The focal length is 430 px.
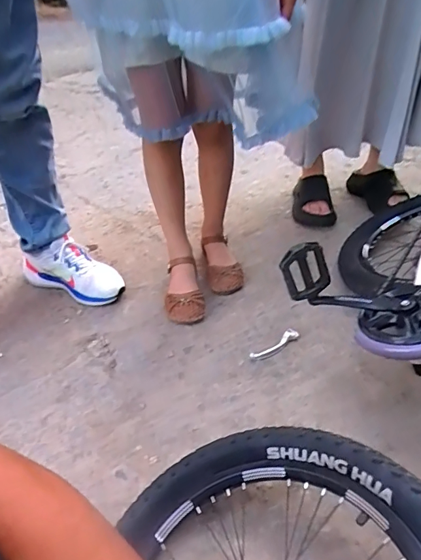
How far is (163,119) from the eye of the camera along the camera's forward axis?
0.829 metres

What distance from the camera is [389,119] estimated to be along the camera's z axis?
1047 millimetres

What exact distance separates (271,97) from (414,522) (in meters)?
0.658

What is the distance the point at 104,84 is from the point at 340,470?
0.727 m

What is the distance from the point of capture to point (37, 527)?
28.6cm

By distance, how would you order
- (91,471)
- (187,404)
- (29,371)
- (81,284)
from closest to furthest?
(91,471), (187,404), (29,371), (81,284)

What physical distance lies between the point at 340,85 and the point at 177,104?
455mm

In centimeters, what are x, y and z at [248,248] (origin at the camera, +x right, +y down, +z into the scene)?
(10.0, -8.1, 113.4)

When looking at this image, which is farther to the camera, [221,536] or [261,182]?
[261,182]

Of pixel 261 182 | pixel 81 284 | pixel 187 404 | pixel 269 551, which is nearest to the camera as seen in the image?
pixel 269 551

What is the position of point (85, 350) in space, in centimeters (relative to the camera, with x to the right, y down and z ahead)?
(-25.2, 14.2, 87.4)

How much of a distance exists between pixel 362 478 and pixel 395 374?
1.147 feet

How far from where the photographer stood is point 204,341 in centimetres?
86.7

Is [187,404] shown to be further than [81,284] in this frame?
No

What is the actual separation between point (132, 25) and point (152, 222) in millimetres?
684

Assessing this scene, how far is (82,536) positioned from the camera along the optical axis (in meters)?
0.295

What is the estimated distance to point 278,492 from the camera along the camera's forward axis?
631mm

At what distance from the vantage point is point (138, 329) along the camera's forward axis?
0.905m

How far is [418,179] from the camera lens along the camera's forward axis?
1.420m

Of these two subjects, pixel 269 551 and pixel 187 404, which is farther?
pixel 187 404

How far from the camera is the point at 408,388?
2.518ft

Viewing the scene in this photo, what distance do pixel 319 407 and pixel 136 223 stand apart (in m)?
0.757

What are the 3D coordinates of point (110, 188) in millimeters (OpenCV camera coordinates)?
(-327, -299, 1420)
